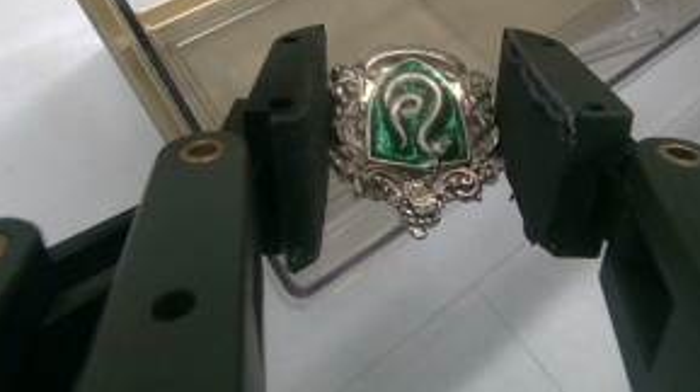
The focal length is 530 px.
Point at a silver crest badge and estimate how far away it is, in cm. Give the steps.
Pixel: (415, 158)
Edges: (400, 46), (426, 231)
Size in pixels = sqrt((426 - 400)**2 + (231 - 46)**2) = 187 px
Real size ~ 3.3 cm
Depth = focal length * real size / size in pixels = 530 * 3.3 / 187 = 9.4 cm
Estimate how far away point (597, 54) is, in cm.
24.7
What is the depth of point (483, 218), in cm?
20.1
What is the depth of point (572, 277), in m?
0.190
